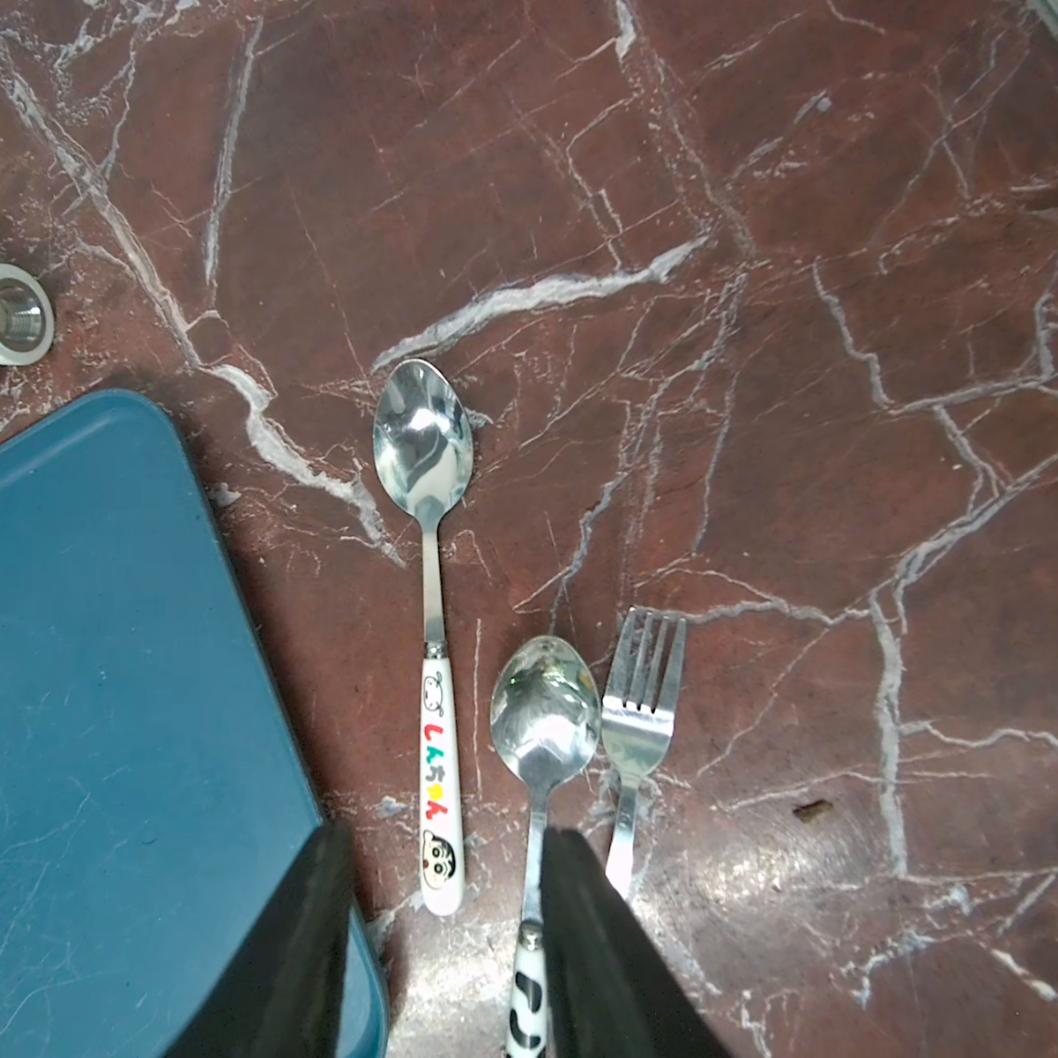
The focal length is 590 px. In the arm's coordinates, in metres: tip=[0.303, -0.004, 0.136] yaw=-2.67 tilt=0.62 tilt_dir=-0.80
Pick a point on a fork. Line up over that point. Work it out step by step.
Fork: at (637, 713)
Spot straight below the gripper: (508, 732)
Offset right in the picture ~ 0.042 m
Offset up in the picture ~ 0.003 m
Picture right, in the arm's axes = (cos(yaw), sin(yaw)) = (cos(-2.67), sin(-2.67)) = (-0.891, -0.454)
Picture up, in the arm's axes = (-sin(yaw), cos(yaw)) = (0.454, -0.891)
Move = offset right * picture right + offset up * picture up = 0.042 * (-0.891, -0.454) + 0.003 * (0.454, -0.891) = (-0.036, -0.022) m
New position = tip + move = (0.303, -0.004) + (-0.036, -0.022) = (0.267, -0.026) m
Distance to move = sqrt((-0.036)**2 + (-0.022)**2) = 0.042 m
Lined up already (within 0.02 m)? 0.042 >= 0.02, so no
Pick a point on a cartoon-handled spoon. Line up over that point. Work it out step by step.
Cartoon-handled spoon: at (438, 779)
Spot straight below the gripper: (508, 732)
Offset right in the picture ~ -0.027 m
Offset up in the picture ~ -0.019 m
Picture right, in the arm's axes = (cos(yaw), sin(yaw)) = (cos(-2.67), sin(-2.67)) = (-0.891, -0.454)
Picture up, in the arm's axes = (-sin(yaw), cos(yaw)) = (0.454, -0.891)
Move = offset right * picture right + offset up * picture up = -0.027 * (-0.891, -0.454) + (-0.019) * (0.454, -0.891) = (0.015, 0.029) m
New position = tip + move = (0.303, -0.004) + (0.015, 0.029) = (0.318, 0.025) m
Distance to move = sqrt(0.015**2 + 0.029**2) = 0.033 m
Lined up already (within 0.02 m)? 0.033 >= 0.02, so no
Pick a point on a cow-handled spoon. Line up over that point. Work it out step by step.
Cow-handled spoon: at (545, 723)
Spot straight below the gripper: (508, 732)
Offset right in the picture ~ 0.012 m
Offset up in the picture ~ 0.003 m
Picture right, in the arm's axes = (cos(yaw), sin(yaw)) = (cos(-2.67), sin(-2.67)) = (-0.891, -0.454)
Picture up, in the arm's axes = (-sin(yaw), cos(yaw)) = (0.454, -0.891)
Move = offset right * picture right + offset up * picture up = 0.012 * (-0.891, -0.454) + 0.003 * (0.454, -0.891) = (-0.009, -0.008) m
New position = tip + move = (0.303, -0.004) + (-0.009, -0.008) = (0.294, -0.012) m
Distance to move = sqrt((-0.009)**2 + (-0.008)**2) = 0.012 m
Lined up already (within 0.02 m)? 0.012 < 0.02, so yes
